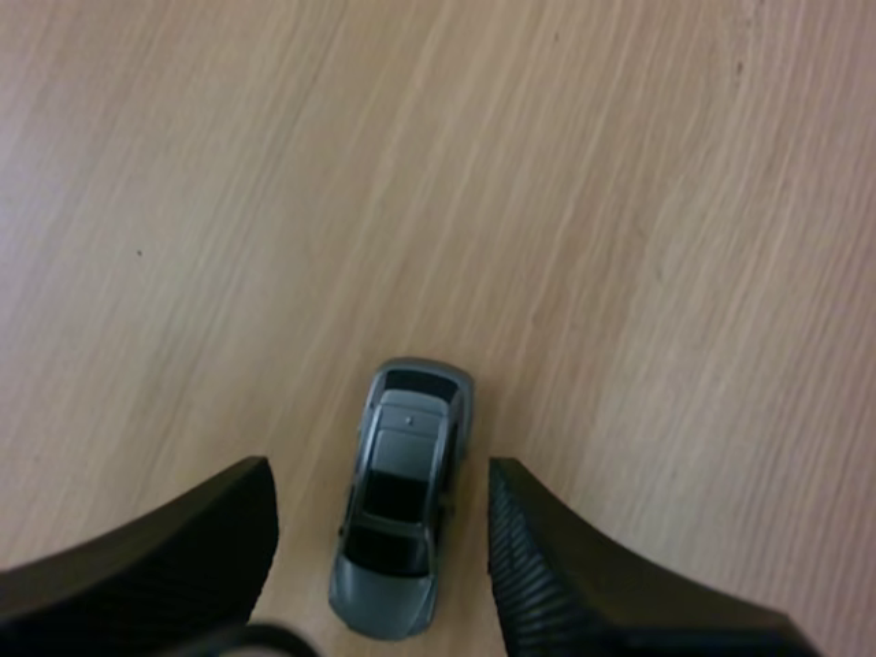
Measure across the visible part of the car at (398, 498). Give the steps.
Physical span: about 2.4 cm
Edge pixels: (351, 489), (450, 509)
Span in pixels = sqrt((450 - 351)^2 + (509 - 489)^2) = 101 px
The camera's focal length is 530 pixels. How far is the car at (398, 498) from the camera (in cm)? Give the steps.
Depth = focal length * physical span / span in pixels = 530 * 2.4 / 101 = 12.6 cm
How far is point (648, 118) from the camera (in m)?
0.150
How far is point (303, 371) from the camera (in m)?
0.146
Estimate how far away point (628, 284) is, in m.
0.146
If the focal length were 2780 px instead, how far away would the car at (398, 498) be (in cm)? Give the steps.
Depth = focal length * physical span / span in pixels = 2780 * 2.4 / 101 = 66.1 cm
